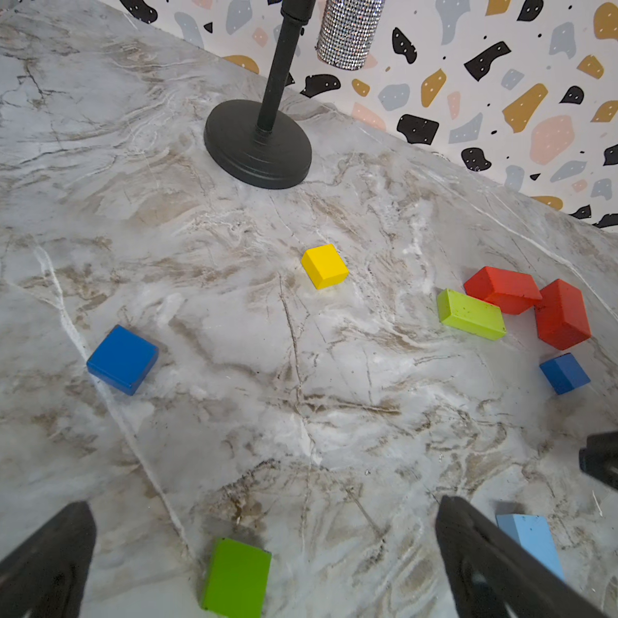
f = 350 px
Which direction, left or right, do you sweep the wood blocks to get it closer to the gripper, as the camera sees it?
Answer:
left
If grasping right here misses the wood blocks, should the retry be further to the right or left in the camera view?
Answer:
right
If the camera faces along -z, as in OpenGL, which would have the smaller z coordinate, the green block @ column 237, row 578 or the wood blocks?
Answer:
the wood blocks
